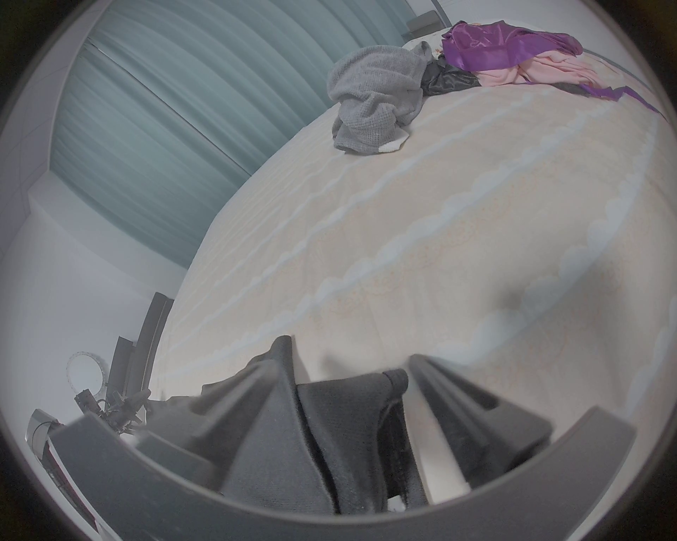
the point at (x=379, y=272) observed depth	12.1 centimetres
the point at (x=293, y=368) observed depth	12.1 centimetres
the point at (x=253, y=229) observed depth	33.7 centimetres
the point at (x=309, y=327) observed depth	13.4 centimetres
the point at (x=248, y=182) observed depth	90.6 centimetres
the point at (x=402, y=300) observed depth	10.3 centimetres
